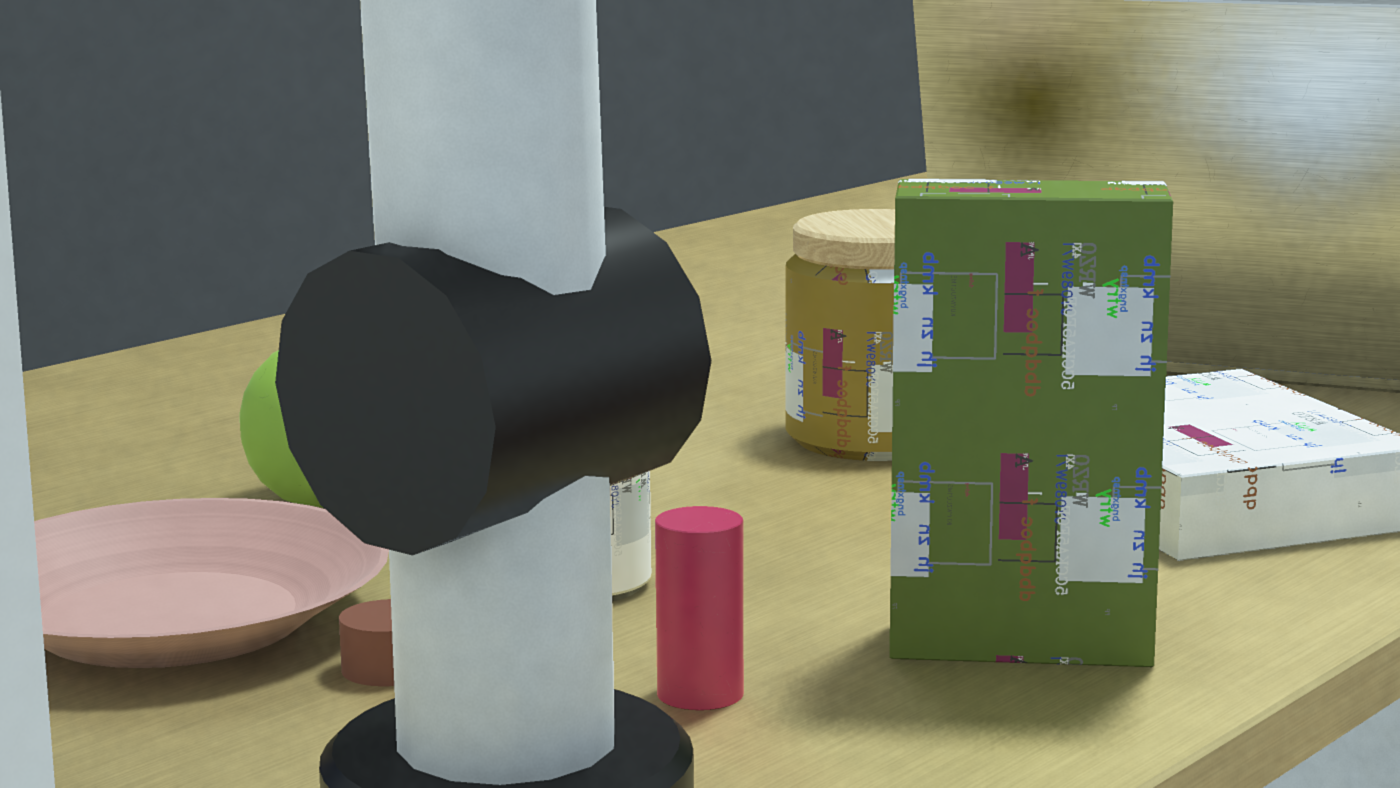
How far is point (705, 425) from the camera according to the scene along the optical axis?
1.23 metres

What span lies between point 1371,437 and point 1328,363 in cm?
23.2

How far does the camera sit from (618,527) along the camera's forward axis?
37.88 inches

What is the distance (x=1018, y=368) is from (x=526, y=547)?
0.25 m

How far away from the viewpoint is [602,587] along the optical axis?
2.361 feet

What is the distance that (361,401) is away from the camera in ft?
2.25

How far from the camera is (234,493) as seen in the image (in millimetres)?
1121

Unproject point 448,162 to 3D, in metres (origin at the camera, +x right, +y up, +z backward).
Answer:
(-0.068, 0.063, -0.669)

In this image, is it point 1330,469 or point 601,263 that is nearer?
point 601,263

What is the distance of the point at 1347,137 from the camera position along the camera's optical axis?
1216 millimetres

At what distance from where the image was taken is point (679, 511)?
2.844 ft

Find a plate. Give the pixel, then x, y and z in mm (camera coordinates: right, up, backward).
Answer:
[190,578], at (-205, -74, -991)

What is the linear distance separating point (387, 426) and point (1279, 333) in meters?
0.72

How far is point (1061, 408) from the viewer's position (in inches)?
34.51

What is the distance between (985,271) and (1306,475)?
9.23 inches

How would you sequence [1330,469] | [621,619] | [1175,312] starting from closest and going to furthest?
[621,619]
[1330,469]
[1175,312]

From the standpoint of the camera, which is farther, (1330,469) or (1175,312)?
(1175,312)

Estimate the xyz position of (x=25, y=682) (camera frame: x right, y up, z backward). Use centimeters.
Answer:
(-12.0, -5.1, -43.8)
